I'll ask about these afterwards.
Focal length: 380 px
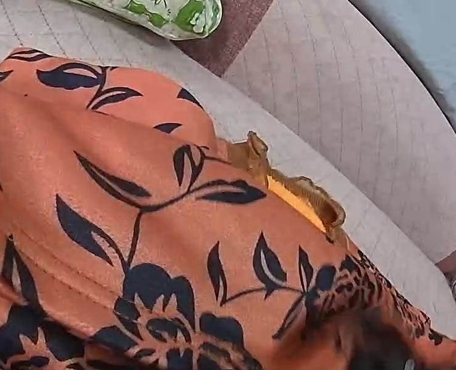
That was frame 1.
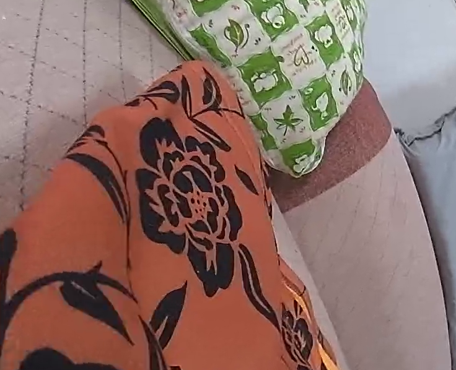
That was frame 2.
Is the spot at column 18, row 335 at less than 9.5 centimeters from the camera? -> yes
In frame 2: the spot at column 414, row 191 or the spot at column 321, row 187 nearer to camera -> spot at column 321, row 187
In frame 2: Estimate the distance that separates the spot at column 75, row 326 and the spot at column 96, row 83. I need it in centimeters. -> 17.7
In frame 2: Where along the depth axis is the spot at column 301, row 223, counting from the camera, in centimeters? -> 51.9
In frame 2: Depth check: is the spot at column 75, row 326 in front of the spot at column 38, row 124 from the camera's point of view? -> yes
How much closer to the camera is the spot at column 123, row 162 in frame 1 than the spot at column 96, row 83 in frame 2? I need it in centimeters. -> 7.6
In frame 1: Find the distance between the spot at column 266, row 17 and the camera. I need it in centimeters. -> 47.1
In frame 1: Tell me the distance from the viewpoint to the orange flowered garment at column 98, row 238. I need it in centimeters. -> 11.0
